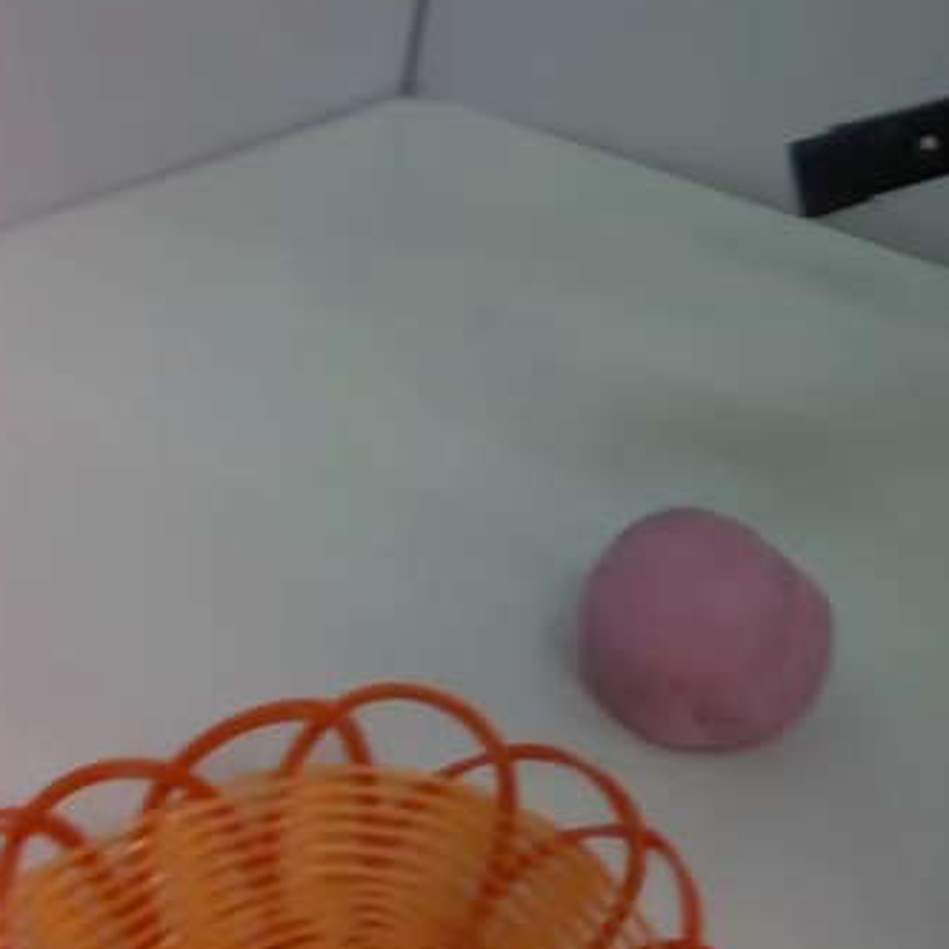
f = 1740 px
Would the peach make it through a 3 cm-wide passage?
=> No
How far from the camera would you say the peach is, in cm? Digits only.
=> 40.3
